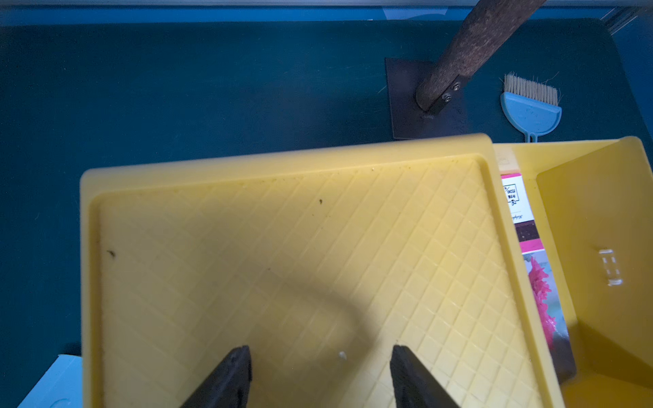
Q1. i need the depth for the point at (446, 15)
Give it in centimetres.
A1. 42.0 centimetres

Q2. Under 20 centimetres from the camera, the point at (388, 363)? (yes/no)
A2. Yes

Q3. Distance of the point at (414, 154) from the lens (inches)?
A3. 4.7 inches

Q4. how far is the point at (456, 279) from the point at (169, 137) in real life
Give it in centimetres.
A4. 37.0 centimetres

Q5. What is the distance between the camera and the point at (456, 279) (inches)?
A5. 4.5 inches

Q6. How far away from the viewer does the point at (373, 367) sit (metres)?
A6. 0.102 metres

